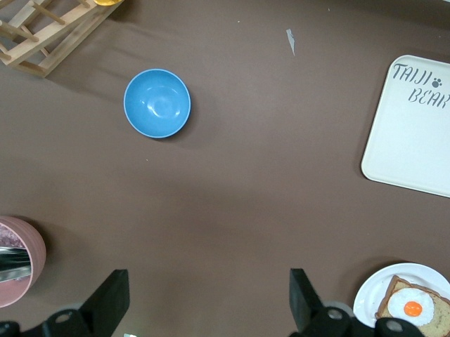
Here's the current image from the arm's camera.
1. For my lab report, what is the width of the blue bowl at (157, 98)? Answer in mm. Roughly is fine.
133
